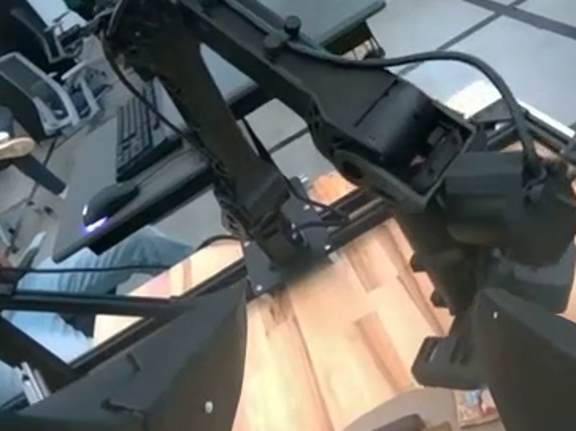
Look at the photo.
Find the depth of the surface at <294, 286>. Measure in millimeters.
694 millimeters
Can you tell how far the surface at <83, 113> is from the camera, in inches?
148.4 inches
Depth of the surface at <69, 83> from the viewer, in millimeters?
3732 millimeters
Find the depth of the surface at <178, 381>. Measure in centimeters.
6.6 centimeters
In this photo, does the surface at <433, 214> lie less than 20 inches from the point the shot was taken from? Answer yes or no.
yes
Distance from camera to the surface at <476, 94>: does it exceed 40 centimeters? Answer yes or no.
yes
